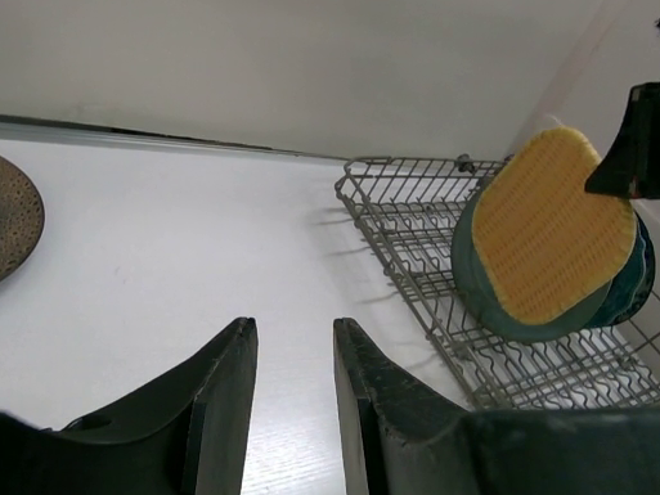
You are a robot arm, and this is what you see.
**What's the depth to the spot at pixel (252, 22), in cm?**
67.7 cm

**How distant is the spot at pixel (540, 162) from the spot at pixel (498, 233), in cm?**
10.0 cm

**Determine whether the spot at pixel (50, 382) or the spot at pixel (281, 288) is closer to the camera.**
The spot at pixel (50, 382)

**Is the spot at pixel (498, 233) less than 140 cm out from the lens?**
Yes

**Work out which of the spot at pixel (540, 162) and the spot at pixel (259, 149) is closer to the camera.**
The spot at pixel (540, 162)

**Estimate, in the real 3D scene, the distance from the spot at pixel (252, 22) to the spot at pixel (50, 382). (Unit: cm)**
50.7 cm

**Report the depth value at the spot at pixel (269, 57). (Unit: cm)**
72.0 cm

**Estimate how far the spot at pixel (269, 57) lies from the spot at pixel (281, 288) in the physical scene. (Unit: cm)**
33.8 cm

